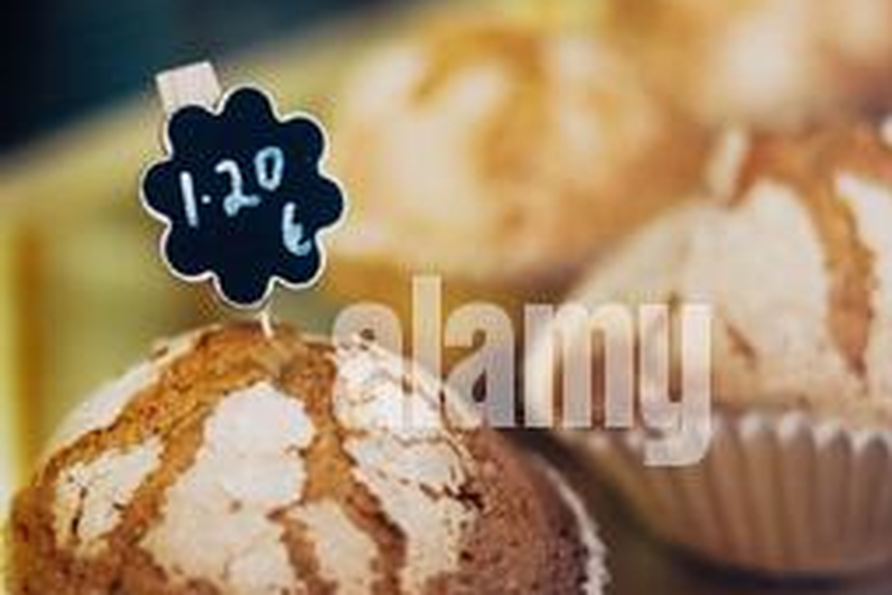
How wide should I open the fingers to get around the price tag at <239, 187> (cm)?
Around 2.9 cm

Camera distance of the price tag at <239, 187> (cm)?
Around 49.1 cm

